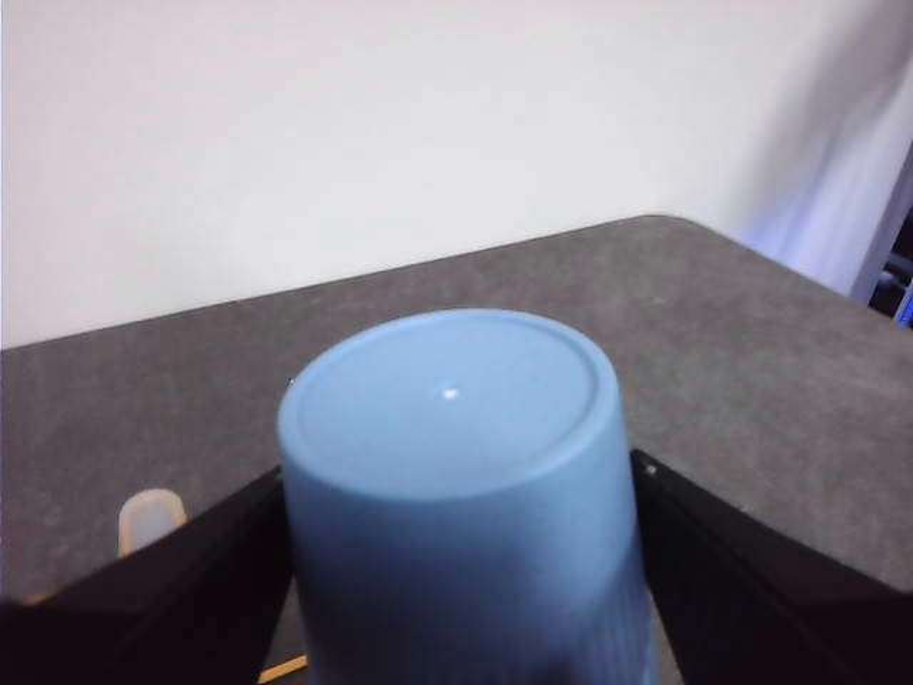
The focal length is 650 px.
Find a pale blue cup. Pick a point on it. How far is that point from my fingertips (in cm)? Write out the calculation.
Where the fingertips would meet: at (466, 474), depth ≈ 13.3 cm
Pale blue cup: at (454, 443), depth ≈ 9.4 cm
Forward = object depth - fingertip depth = 9.4 - 13.3 = -3.9 cm
Right of the fingertips ≈ -0.2 cm
Down from the fingertips ≈ -1.2 cm
Total distance = √(forward² + right² + down²) = √((-3.9)² + (-0.2)² + (-1.2)²) = 4.1 cm
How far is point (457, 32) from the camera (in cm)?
58.2
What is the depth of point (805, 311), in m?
0.671
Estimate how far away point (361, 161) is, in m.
0.600
